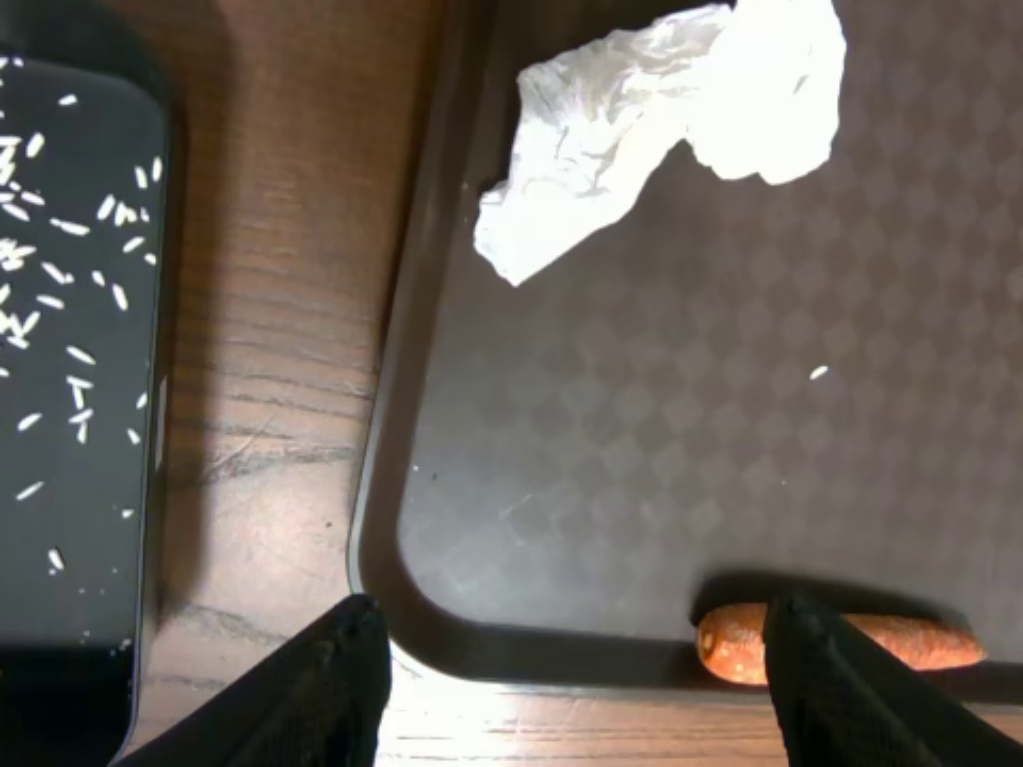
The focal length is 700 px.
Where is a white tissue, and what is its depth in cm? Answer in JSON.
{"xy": [721, 82], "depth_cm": 17.8}
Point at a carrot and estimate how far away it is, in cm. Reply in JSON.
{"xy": [934, 646], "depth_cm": 26.0}
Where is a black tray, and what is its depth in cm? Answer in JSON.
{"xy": [625, 480], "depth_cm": 23.2}
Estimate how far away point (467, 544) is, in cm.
22.2
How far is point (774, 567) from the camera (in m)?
0.25
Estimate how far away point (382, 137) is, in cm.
19.5
